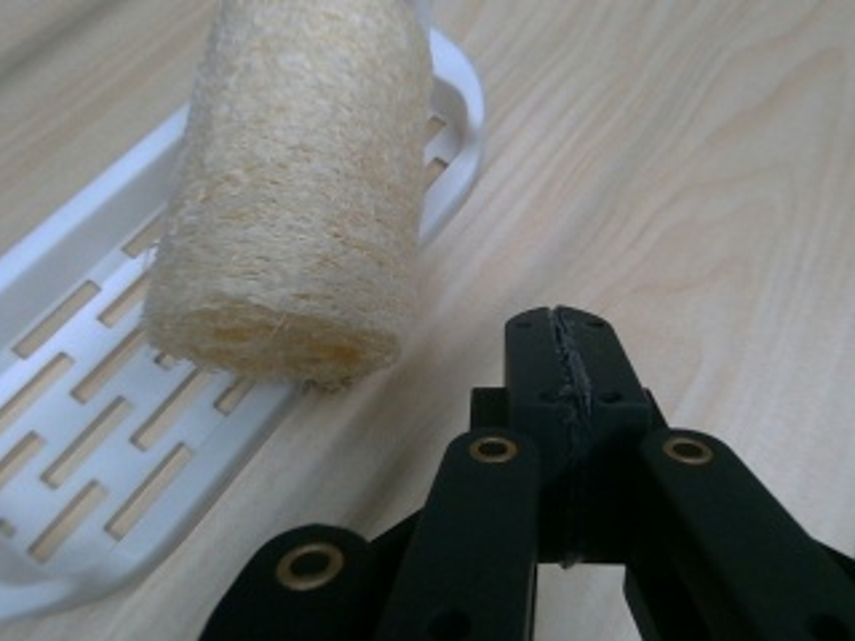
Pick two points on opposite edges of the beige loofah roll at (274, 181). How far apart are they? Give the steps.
True span ≈ 4.4 cm
Endpoints: (181, 170), (420, 200)
Span in pixels = √((420 - 181)² + (200 - 170)²) = 241 px
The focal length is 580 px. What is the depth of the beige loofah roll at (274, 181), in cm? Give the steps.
Depth = focal length · true span / span in pixels = 580 · 4.4 / 241 = 10.6 cm
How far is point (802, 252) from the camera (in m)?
0.164
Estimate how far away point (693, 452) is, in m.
0.072
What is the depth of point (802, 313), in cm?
15.7
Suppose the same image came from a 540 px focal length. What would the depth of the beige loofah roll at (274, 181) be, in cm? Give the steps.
Depth = focal length · true span / span in pixels = 540 · 4.4 / 241 = 9.9 cm
